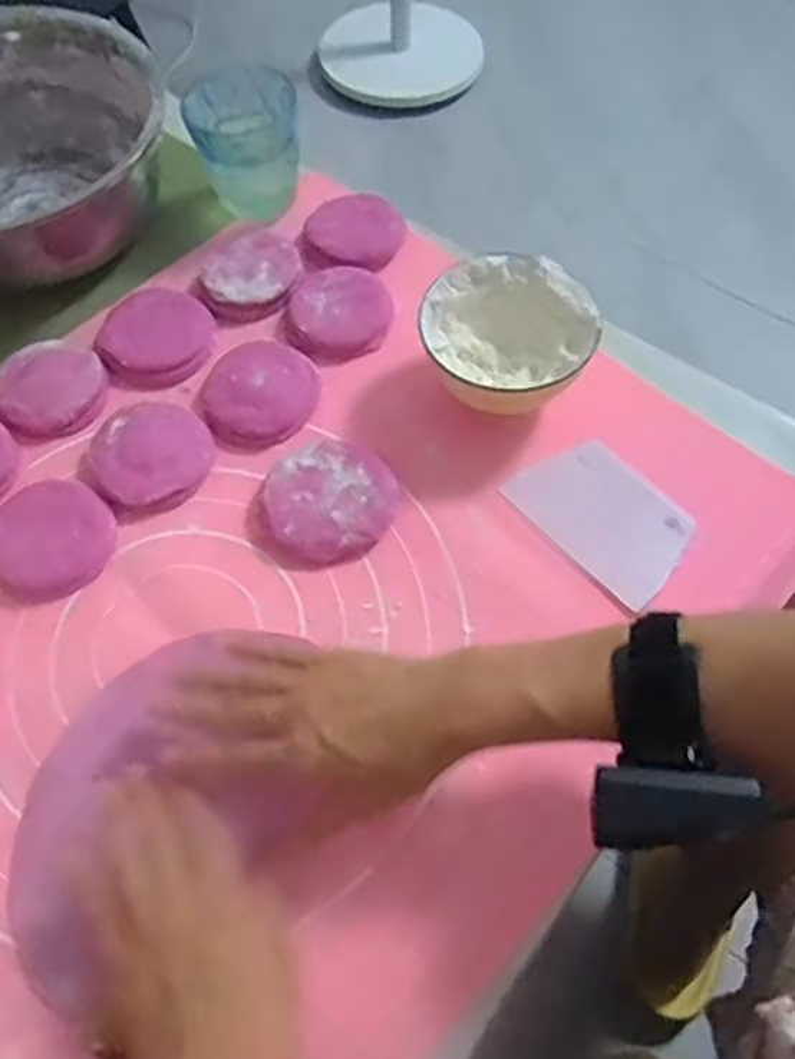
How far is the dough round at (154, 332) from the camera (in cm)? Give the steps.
Endpoints: (94, 340), (214, 340)
Actual span: about 8.8 cm
Span in the image = 214 - 94 = 120 px
Focal length: about 830 px
Distance = focal length * actual span / span in the image = 830 * 8.8 / 120 = 60.9 cm
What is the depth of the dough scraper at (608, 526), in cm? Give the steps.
Endpoints: (527, 468), (662, 588)
Actual span: about 11.8 cm
Span in the image = sqrt((662 - 527)^2 + (588 - 468)^2) = 181 px
Distance = focal length * actual span / span in the image = 830 * 11.8 / 181 = 54.1 cm
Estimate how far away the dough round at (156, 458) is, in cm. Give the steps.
Endpoints: (82, 457), (214, 457)
Actual span: about 8.9 cm
Span in the image = 214 - 82 = 132 px
Distance = focal length * actual span / span in the image = 830 * 8.9 / 132 = 56.0 cm
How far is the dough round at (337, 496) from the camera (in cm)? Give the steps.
Endpoints: (257, 503), (398, 503)
Actual span: about 9.1 cm
Span in the image = 398 - 257 = 141 px
Distance = focal length * actual span / span in the image = 830 * 9.1 / 141 = 53.6 cm
